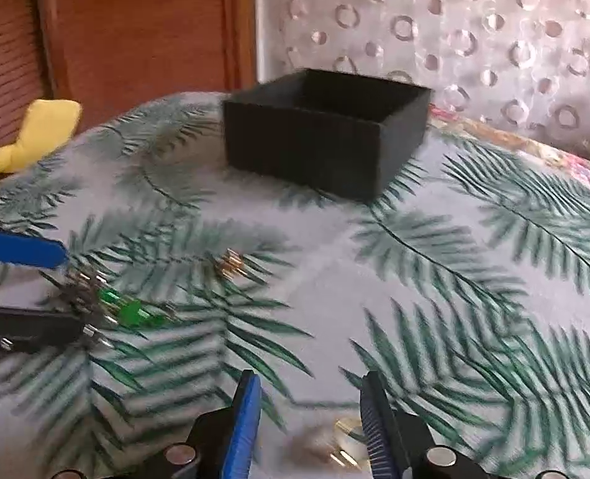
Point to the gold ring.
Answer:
[344, 445]

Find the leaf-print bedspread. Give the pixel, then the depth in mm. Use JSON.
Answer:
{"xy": [530, 305], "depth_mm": 175}

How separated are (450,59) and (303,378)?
207.8cm

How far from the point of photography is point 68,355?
0.16 m

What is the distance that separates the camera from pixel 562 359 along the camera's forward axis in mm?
146

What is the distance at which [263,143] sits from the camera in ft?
0.89

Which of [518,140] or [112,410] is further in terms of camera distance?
[518,140]

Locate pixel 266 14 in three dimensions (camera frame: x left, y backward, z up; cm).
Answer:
(19.0, -209.9, 141.9)

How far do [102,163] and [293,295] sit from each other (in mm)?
259

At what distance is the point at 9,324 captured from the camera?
0.404 ft

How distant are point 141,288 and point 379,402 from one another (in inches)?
5.90

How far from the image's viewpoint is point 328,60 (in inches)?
82.81

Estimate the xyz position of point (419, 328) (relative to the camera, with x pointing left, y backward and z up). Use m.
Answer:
(-0.058, -0.168, -0.041)

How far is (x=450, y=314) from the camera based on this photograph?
0.570 feet

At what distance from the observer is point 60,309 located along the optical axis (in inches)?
7.27

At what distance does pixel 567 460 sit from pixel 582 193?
266mm

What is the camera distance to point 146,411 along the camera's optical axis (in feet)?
0.45

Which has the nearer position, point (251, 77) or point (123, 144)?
point (123, 144)

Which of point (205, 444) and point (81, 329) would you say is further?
point (81, 329)
